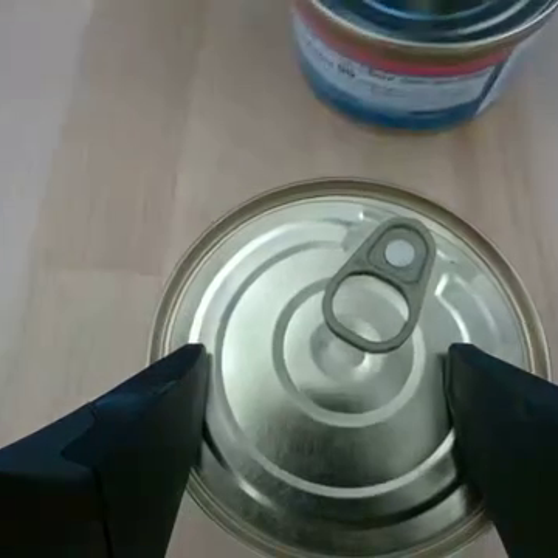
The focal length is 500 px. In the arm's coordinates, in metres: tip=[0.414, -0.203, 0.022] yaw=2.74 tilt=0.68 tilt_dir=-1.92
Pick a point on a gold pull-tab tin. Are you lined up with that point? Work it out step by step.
Gold pull-tab tin: at (355, 365)
Where the gripper would land if lowered vertically: (314, 372)
Gap right in the picture: about 0.009 m
Gap up in the picture: about 0.002 m
Picture right, in the arm's axes = (cos(yaw), sin(yaw)) = (cos(2.74), sin(2.74)) = (-0.920, 0.391)
Picture up, in the arm's axes = (-sin(yaw), cos(yaw)) = (-0.391, -0.920)
Move = gap right * picture right + gap up * picture up = 0.009 * (-0.920, 0.391) + 0.002 * (-0.391, -0.920) = (-0.009, 0.002) m
Goal = tip + move = (0.414, -0.203) + (-0.009, 0.002) = (0.405, -0.201) m
Length of the move = sqrt((-0.009)^2 + 0.002^2) = 0.009 m
Lined up (within 0.02 m)? 0.009 < 0.02, so yes
